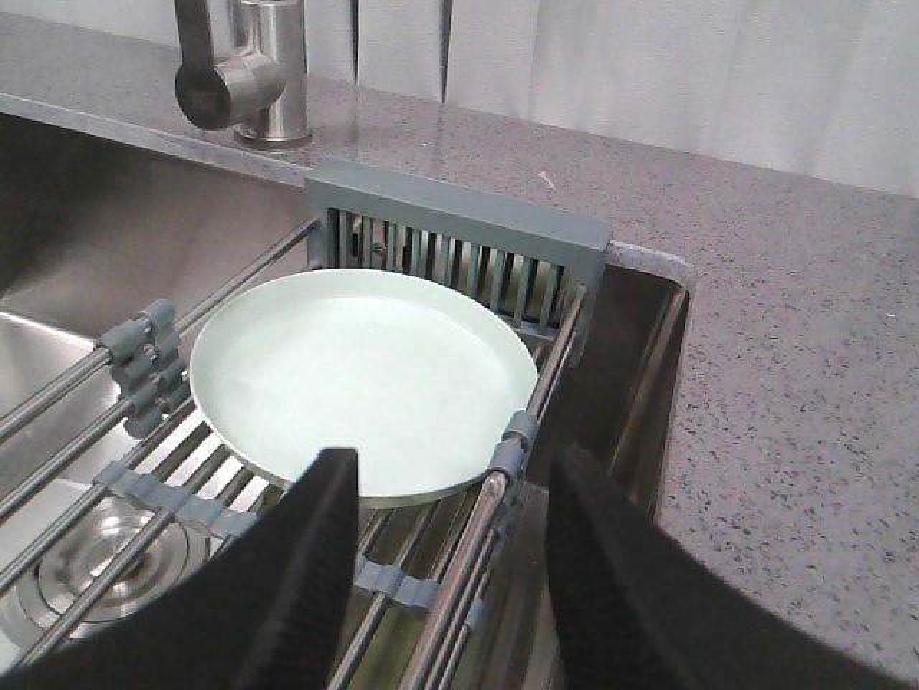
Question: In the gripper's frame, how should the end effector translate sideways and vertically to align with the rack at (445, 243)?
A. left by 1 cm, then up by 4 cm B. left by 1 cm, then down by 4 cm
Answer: B

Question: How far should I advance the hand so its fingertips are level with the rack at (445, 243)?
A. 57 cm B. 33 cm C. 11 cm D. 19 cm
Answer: B

